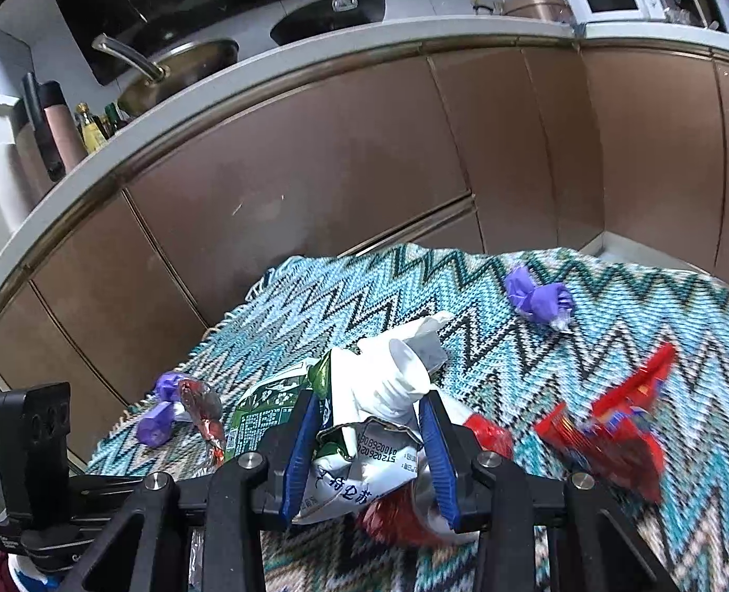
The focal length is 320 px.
Q: Give a pixel on a red snack bag, and its distance along the optical axis in metres. Write can't see it for anything that's not in the picture.
A: column 615, row 435, 0.09 metres
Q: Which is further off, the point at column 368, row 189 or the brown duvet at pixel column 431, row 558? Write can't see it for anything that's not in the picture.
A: can't see it
Q: How far is the point at column 228, row 260 to the point at column 634, row 358, in metres? No need to be exact. Leave out the unit.
A: 0.54
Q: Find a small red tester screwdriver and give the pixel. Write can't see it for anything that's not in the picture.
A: can't see it
